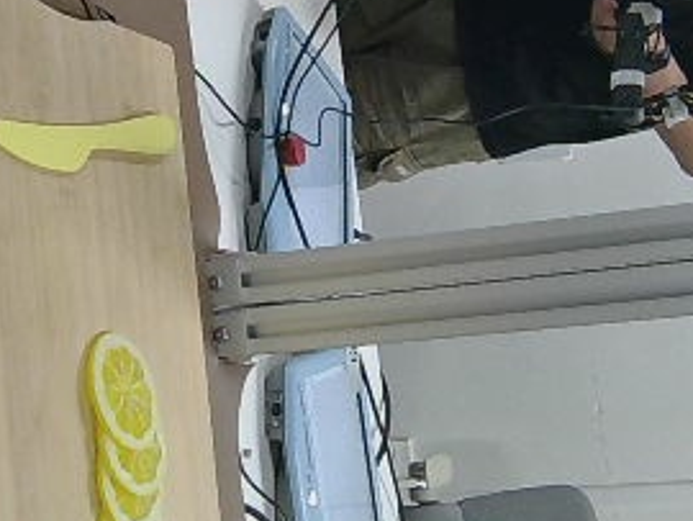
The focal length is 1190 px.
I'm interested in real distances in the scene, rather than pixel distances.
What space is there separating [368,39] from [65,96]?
117.6 cm

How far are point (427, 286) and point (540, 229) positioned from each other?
7.3 centimetres

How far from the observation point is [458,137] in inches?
67.67

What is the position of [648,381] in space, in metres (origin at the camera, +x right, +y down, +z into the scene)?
(0.638, 0.255, 2.559)

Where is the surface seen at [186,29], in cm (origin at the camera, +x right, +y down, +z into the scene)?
(-10.4, -15.0, 75.9)

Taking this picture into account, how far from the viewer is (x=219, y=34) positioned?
1082 mm

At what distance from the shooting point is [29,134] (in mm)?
532

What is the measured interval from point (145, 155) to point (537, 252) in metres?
0.227

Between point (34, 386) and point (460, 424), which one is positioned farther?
point (460, 424)

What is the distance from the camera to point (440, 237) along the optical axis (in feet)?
2.284

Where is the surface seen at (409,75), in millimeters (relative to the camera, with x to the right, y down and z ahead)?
(90, -265, 1695)

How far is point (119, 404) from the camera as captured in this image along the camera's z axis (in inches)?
22.62

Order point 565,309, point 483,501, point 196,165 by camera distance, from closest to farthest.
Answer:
1. point 565,309
2. point 196,165
3. point 483,501

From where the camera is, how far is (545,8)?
5.266 feet

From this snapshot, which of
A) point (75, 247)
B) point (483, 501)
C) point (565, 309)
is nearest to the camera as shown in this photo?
point (75, 247)

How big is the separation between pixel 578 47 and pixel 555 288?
0.990 m

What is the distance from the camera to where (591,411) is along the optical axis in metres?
2.602

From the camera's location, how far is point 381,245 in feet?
2.308

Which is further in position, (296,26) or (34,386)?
(296,26)

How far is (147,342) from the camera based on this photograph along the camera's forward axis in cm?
62.6

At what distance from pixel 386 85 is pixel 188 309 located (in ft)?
3.535

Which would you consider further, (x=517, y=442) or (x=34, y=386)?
(x=517, y=442)
